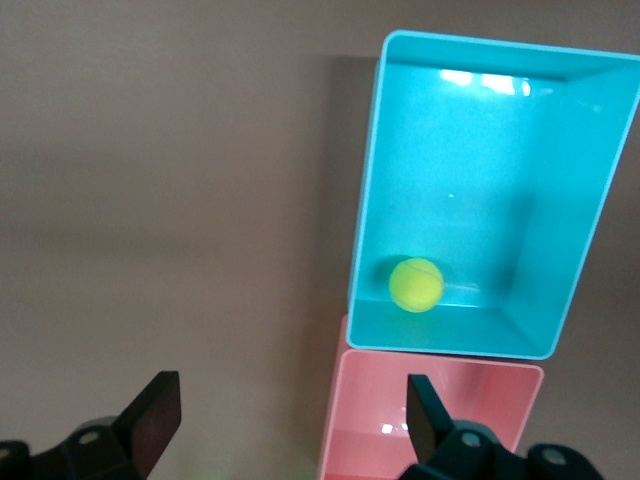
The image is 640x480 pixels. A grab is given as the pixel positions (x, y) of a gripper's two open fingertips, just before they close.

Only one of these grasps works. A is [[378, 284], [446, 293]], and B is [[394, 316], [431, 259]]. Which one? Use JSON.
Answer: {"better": "A", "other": "blocked"}

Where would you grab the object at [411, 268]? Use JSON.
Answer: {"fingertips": [[383, 289], [445, 277]]}

